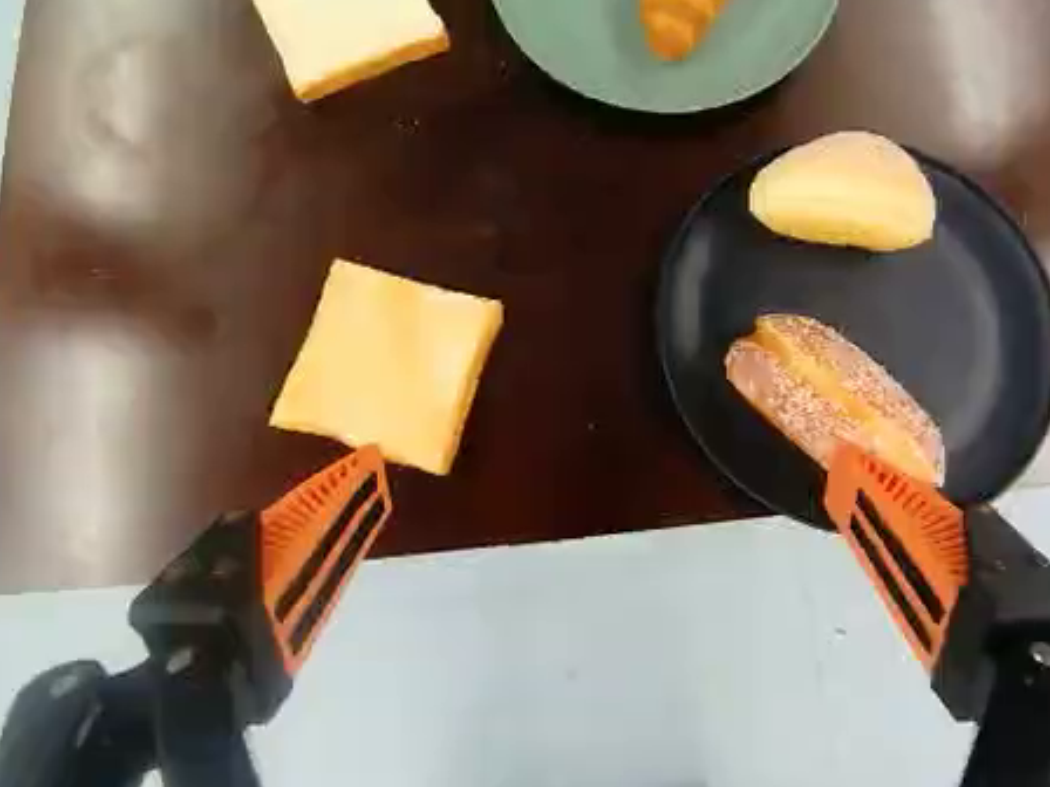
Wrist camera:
The dark plate @ (1025,286) sits thirty-six centimetres from the camera.
The longest visible dimension of the round roll @ (840,195) is eleven centimetres.
Measured point to point, the round roll @ (840,195) and the split roll @ (835,399) are twelve centimetres apart.
The true width of the round roll @ (840,195) is seven centimetres.
From the viewpoint of this photo, the split roll @ (835,399) is thirty centimetres away.
